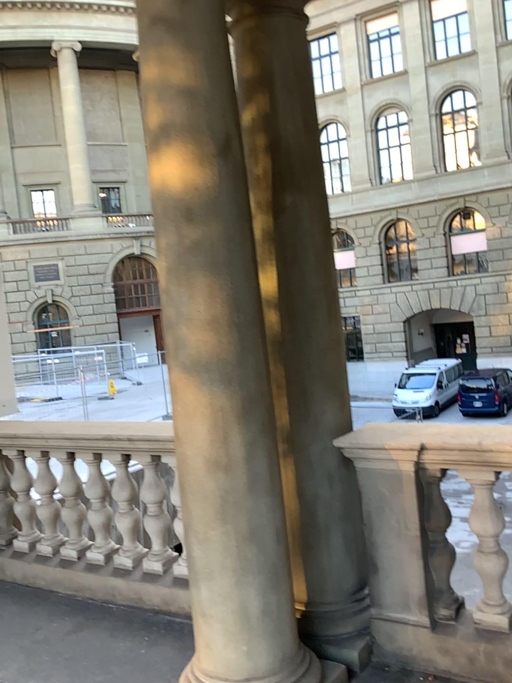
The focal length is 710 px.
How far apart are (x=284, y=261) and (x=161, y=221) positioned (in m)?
0.73

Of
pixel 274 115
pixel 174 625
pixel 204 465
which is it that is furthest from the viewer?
pixel 174 625

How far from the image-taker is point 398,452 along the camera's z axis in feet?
9.75

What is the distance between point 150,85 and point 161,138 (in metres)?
0.21

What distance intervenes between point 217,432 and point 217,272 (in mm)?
596

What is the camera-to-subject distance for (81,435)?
4.17 m

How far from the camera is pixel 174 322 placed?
2.67 m

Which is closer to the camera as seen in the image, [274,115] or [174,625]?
[274,115]

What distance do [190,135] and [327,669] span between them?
2.18 m

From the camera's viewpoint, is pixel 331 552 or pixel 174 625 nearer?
pixel 331 552

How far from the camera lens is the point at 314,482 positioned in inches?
127

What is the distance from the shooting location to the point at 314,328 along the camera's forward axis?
318cm

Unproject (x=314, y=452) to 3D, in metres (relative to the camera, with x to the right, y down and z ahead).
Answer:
(0.26, 0.50, 3.21)

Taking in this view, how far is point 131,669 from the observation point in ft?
10.8

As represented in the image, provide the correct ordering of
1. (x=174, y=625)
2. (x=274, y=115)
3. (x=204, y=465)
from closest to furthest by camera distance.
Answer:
(x=204, y=465), (x=274, y=115), (x=174, y=625)

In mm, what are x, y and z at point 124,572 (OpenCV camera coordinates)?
(-757, 1326, 4106)

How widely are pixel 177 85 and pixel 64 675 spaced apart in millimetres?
2647

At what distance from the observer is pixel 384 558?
10.2 ft

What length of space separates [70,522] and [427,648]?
7.56 ft

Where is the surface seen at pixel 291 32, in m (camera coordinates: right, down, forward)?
(0.16, -1.40, 3.16)

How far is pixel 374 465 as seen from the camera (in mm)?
3050

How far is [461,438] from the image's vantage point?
288 centimetres
